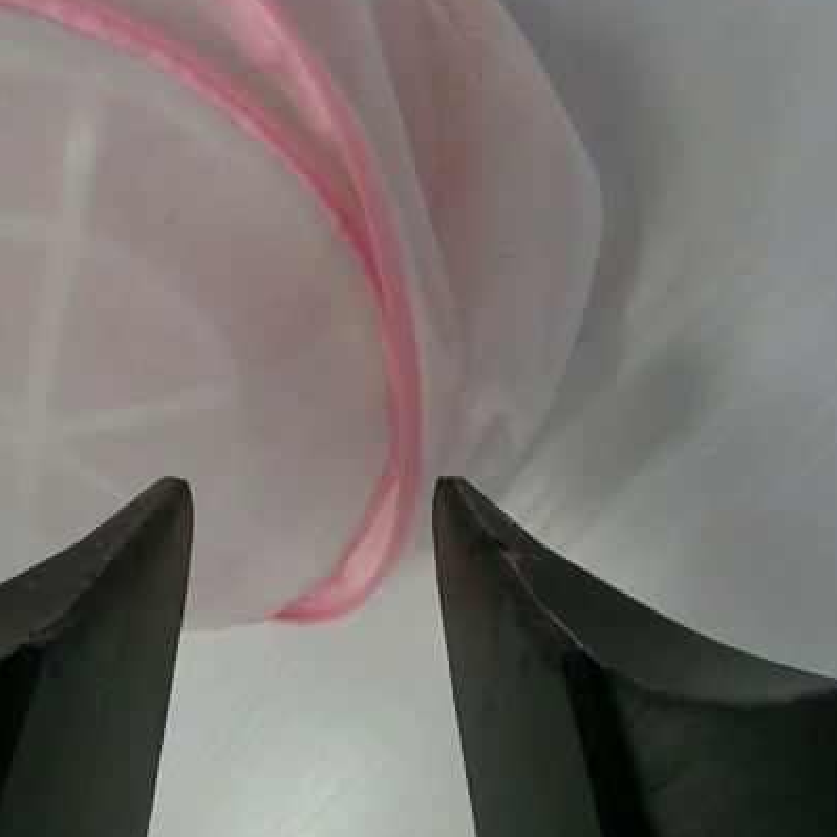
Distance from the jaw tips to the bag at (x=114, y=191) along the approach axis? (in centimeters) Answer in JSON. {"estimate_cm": 4.1}
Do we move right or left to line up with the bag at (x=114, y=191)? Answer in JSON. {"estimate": "left"}
